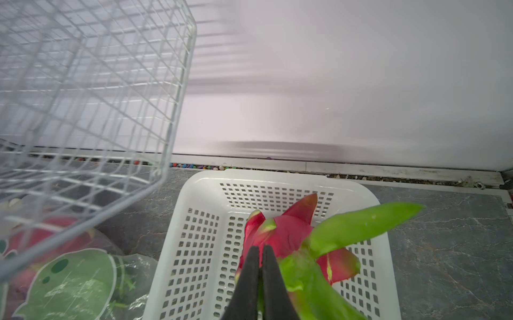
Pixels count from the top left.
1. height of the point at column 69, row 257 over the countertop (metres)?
Roughly 0.09 m
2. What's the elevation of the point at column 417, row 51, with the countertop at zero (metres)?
Roughly 0.22 m
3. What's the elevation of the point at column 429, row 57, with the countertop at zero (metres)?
Roughly 0.21 m
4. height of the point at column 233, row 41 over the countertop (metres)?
Roughly 0.23 m
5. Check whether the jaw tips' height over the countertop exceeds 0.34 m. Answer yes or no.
No
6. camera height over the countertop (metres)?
Roughly 0.34 m
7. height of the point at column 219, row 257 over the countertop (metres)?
Roughly 0.00 m
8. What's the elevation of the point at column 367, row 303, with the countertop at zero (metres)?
Roughly 0.05 m
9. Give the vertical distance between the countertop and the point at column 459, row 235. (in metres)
Roughly 0.00 m
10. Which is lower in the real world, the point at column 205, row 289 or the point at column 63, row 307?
The point at column 205, row 289
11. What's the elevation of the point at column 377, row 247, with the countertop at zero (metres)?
Roughly 0.07 m
